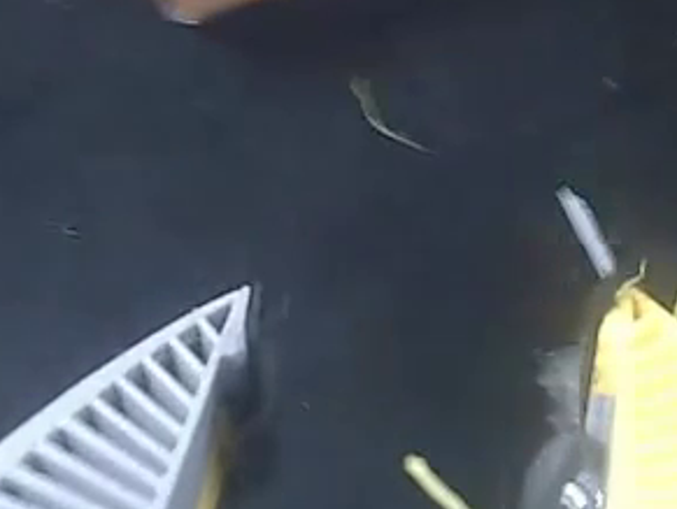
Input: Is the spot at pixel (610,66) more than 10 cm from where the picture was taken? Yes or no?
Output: Yes.
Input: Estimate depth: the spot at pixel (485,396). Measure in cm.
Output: Approximately 23.5 cm.
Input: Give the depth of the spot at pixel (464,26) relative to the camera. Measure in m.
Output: Approximately 0.262 m.
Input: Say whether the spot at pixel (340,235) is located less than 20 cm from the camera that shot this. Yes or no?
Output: No.
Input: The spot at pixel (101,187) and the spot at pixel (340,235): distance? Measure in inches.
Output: Approximately 2.4 in.
